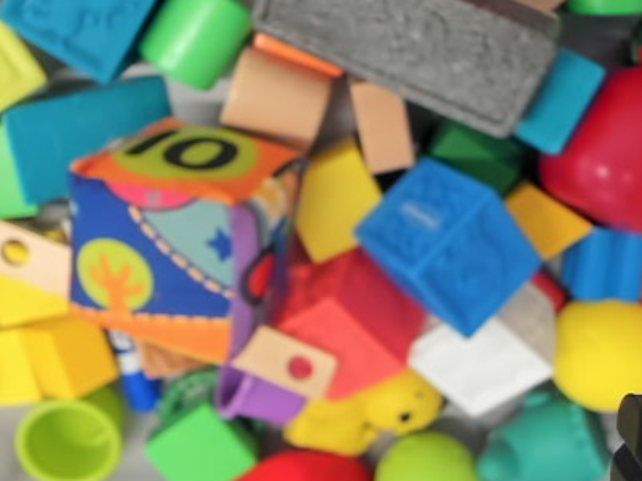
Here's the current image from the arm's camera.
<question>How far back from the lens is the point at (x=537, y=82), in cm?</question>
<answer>around 33.9 cm</answer>
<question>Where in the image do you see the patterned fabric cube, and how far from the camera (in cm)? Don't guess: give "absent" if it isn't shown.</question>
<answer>(x=184, y=234), 32.5 cm</answer>
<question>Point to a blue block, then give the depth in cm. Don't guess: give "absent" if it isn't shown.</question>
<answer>(x=447, y=243), 35.4 cm</answer>
